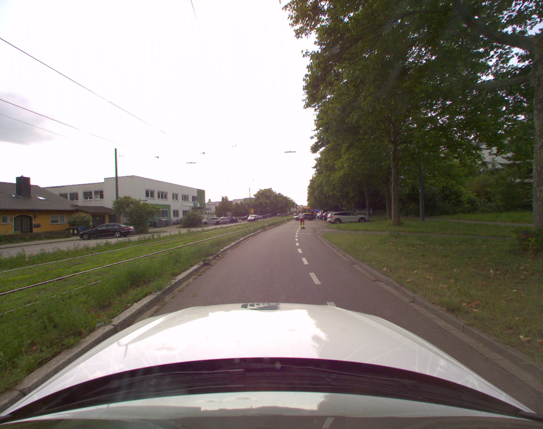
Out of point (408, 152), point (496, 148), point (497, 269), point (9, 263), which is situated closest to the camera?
point (497, 269)

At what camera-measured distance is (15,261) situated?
26.4 feet

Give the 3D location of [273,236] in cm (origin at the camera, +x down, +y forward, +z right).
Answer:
(141, 1541, 8)

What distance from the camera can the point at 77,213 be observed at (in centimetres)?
3199

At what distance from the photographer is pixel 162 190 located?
48.6 meters

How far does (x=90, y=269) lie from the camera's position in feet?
23.6

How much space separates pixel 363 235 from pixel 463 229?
6091 mm

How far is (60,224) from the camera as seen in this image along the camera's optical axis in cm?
3061

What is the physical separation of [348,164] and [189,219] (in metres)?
26.3

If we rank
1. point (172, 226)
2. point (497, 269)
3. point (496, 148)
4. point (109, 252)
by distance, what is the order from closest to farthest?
1. point (497, 269)
2. point (109, 252)
3. point (496, 148)
4. point (172, 226)

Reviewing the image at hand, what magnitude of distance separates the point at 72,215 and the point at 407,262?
134ft

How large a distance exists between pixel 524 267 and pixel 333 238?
282 inches

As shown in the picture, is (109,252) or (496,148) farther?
(496,148)

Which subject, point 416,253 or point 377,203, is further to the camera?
point 377,203

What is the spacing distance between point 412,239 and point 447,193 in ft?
96.6

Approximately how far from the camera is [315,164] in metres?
38.9

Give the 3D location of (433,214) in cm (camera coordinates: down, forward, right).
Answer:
(-5, 3128, 2019)

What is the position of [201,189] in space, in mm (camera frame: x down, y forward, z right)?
(-6909, 66798, -20165)

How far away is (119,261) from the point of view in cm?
855

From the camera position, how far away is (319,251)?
9241 mm

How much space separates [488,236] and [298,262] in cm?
1001

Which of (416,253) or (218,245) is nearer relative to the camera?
(416,253)

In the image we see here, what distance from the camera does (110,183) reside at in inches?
1621
